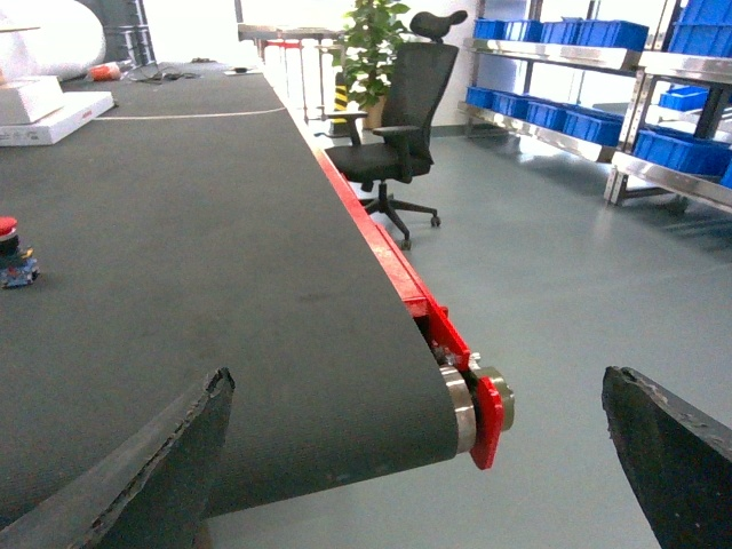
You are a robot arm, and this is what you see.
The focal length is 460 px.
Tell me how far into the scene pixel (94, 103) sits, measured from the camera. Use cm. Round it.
Somewhere near 138 centimetres.
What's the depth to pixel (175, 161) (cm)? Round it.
101 centimetres, roughly.
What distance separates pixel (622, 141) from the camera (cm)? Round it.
Somewhere near 277 centimetres.
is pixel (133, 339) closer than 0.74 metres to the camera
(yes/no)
yes
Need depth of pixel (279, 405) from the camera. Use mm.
394 millimetres, roughly.
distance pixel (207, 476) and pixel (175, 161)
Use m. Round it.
That's roughly 1.05 metres.
